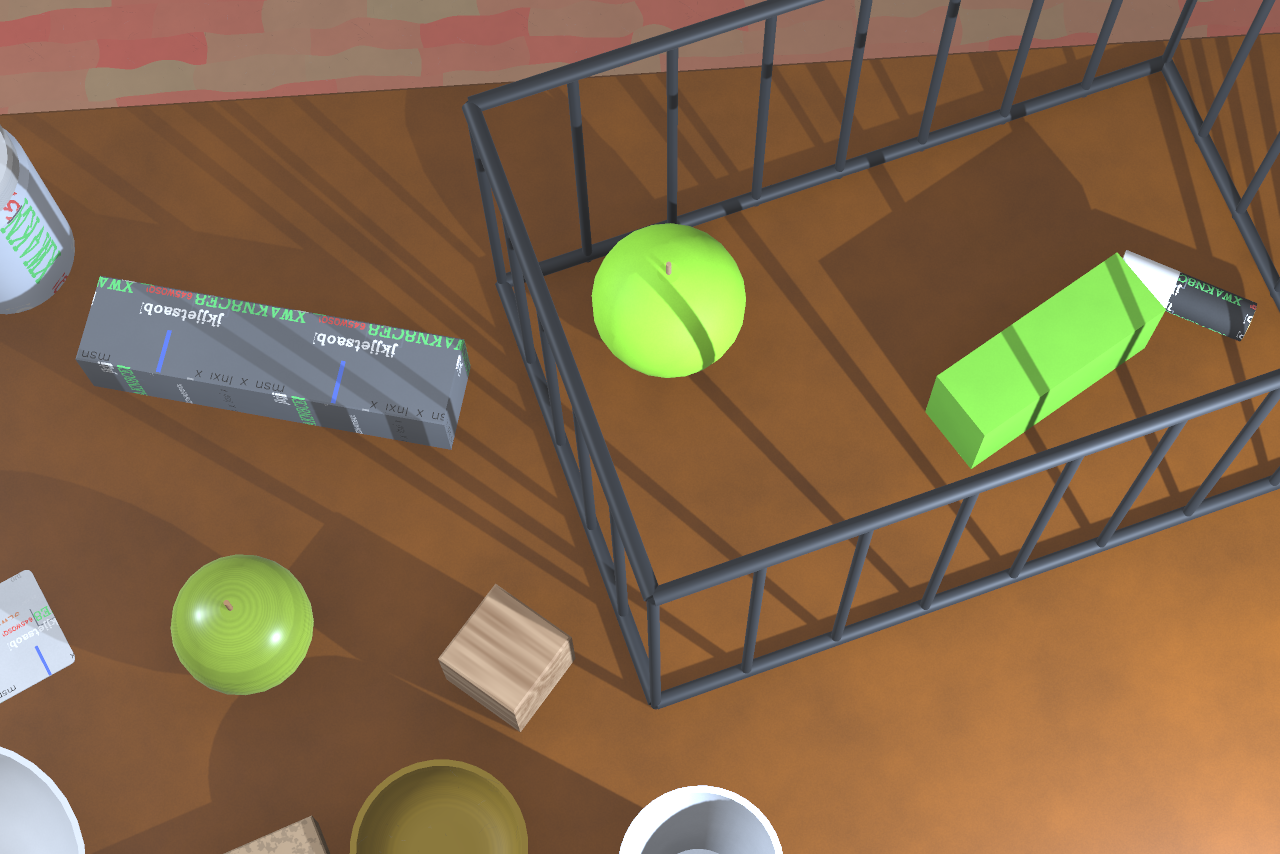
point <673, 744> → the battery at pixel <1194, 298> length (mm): 341
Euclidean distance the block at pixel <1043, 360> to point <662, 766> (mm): 266
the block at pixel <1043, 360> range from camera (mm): 1065
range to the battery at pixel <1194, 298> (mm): 1108
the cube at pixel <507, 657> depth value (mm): 1027
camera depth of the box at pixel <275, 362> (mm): 1083
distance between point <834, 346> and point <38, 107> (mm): 1313
